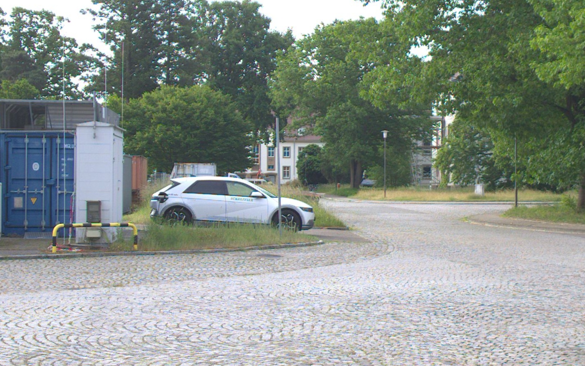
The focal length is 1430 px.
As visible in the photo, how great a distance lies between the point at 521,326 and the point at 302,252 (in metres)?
15.6

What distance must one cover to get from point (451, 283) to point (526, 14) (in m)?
28.2

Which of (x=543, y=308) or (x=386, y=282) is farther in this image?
(x=386, y=282)

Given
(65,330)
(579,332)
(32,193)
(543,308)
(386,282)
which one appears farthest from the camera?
(32,193)

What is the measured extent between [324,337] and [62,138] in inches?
839

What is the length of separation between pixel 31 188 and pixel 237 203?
22.0 feet

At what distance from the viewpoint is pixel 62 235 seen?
34534 millimetres

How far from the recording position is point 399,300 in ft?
61.7

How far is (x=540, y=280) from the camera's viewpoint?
22640 mm

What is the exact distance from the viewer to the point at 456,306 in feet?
60.7

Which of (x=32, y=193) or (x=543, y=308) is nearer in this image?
(x=543, y=308)

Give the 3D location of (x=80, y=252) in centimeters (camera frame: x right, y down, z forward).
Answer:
(-436, 143, 2941)

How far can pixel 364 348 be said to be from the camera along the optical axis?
45.4 ft

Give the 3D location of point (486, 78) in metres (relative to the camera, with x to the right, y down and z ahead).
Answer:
(7.41, -3.95, 54.75)

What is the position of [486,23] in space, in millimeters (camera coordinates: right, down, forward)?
(6869, -5603, 50796)

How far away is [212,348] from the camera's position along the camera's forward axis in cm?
1351

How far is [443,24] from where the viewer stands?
53357 millimetres

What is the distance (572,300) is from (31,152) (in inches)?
725

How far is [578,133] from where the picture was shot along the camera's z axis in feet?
170

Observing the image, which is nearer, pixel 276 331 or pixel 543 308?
pixel 276 331

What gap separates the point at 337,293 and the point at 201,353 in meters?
6.92

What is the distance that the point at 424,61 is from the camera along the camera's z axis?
57235 millimetres

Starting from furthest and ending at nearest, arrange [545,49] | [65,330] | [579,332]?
1. [545,49]
2. [579,332]
3. [65,330]
